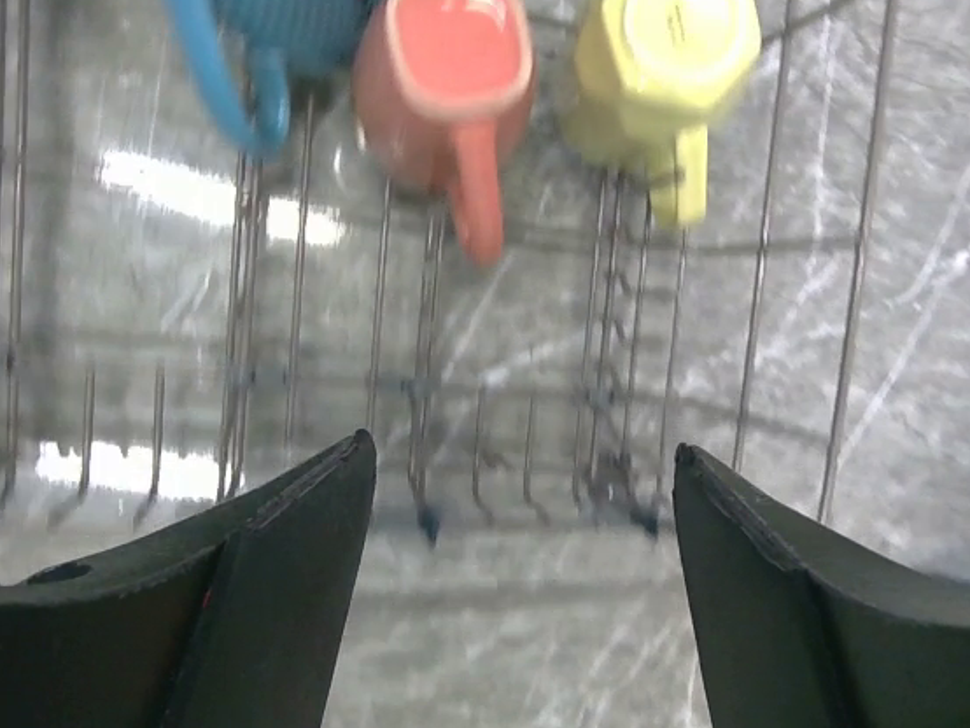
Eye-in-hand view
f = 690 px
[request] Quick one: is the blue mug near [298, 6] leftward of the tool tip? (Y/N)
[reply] Y
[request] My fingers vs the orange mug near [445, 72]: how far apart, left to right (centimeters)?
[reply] 3.3 centimeters to the left
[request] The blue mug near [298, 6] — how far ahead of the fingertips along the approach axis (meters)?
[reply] 0.187 meters
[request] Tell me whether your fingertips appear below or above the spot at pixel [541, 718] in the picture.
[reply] above
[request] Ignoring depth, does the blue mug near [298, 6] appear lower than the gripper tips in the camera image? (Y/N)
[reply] N
